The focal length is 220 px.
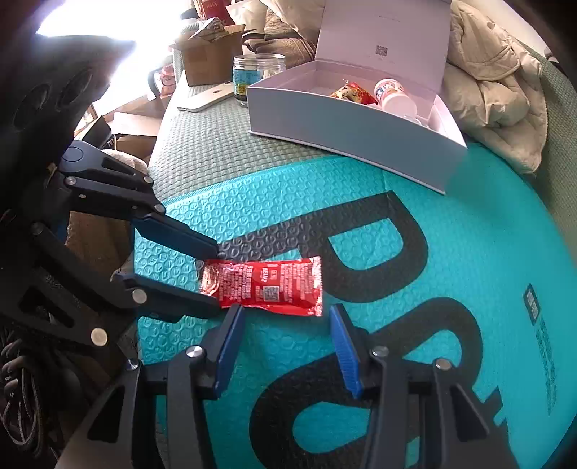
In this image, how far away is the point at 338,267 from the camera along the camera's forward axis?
14.2 cm

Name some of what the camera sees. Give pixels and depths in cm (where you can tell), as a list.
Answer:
- box (346,126): 17.5 cm
- sachet (263,287): 12.8 cm
- glass jar (258,78)

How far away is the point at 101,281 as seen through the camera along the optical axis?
0.067 metres

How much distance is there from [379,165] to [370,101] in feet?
0.464

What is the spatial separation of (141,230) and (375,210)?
0.555ft

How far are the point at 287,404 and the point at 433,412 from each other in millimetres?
78

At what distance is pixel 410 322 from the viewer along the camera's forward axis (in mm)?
121

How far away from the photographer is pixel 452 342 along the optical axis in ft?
0.363

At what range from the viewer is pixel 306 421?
9.3 centimetres

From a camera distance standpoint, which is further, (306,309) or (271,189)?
(271,189)

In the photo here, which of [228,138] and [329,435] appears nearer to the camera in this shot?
[329,435]

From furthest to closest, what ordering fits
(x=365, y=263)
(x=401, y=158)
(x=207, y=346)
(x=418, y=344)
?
(x=401, y=158) → (x=365, y=263) → (x=418, y=344) → (x=207, y=346)

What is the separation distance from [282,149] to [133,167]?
17.3cm

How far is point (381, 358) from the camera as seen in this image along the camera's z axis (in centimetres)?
7.0

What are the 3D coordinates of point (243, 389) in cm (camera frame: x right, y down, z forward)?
(-2.3, 7.7, 10.2)

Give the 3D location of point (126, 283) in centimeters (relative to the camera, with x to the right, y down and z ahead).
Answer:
(-7.1, 1.5, 7.9)

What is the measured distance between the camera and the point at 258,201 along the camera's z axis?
0.551ft

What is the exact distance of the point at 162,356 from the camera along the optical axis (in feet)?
0.362
